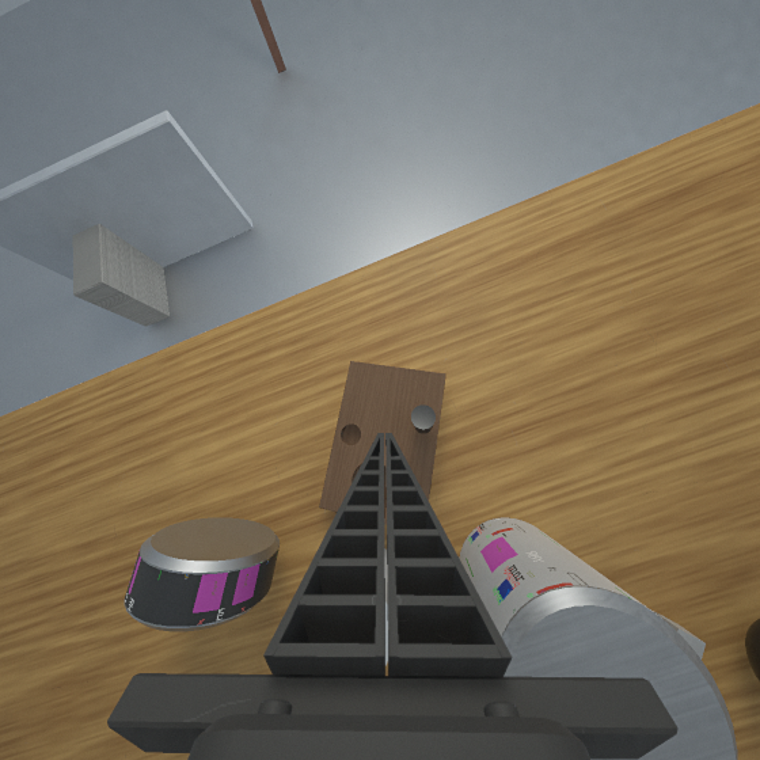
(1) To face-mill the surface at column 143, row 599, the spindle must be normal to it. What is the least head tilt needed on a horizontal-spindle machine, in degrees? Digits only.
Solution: 81
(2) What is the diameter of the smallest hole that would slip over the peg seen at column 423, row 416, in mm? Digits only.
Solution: 14
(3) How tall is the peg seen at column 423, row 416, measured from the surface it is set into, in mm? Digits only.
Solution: 61
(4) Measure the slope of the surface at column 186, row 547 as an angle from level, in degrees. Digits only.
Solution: 90
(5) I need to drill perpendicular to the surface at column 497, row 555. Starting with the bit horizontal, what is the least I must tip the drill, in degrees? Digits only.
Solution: 0
